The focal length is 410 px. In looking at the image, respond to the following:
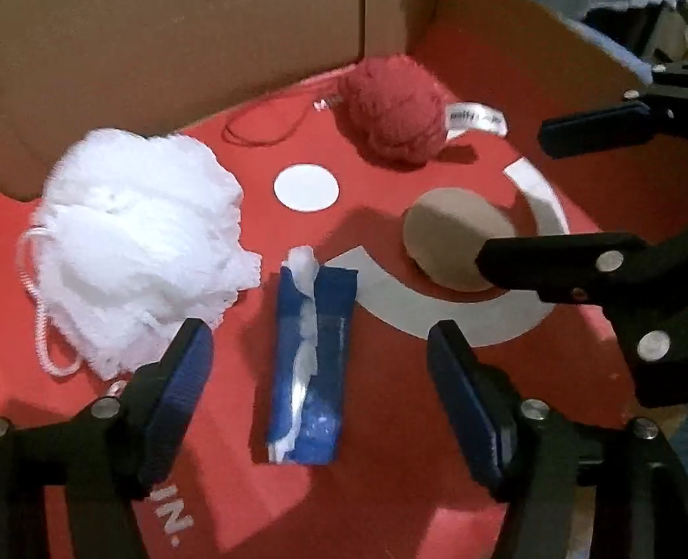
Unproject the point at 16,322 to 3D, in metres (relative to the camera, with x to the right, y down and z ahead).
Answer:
(-0.147, 0.026, 0.140)

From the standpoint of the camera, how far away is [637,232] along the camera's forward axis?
18.2 cm

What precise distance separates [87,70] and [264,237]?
0.398 ft

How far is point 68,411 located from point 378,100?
0.208 m

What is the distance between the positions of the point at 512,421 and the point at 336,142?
0.574ft

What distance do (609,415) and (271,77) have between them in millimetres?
252

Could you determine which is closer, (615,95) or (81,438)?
(81,438)

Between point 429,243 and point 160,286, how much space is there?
11.3 cm

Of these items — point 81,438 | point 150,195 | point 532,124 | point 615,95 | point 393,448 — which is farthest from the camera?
point 532,124

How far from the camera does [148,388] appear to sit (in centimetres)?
8.3

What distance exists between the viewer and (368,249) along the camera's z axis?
180mm

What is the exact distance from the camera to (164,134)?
0.205m

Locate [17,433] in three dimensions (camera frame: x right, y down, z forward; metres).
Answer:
(-0.073, 0.039, 0.066)

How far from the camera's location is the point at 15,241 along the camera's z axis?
0.526 feet

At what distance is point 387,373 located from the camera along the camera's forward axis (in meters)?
0.155

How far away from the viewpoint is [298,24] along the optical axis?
0.634 ft

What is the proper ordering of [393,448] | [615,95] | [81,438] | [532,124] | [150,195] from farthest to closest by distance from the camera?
[532,124]
[615,95]
[393,448]
[150,195]
[81,438]

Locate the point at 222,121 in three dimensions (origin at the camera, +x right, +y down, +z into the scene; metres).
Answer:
(-0.069, -0.089, 0.212)

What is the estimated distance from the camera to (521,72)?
0.208 m

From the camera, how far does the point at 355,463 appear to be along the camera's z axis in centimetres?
13.8

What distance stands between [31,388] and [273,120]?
18.7 cm

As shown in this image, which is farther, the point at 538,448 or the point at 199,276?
the point at 199,276

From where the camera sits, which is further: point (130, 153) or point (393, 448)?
point (393, 448)
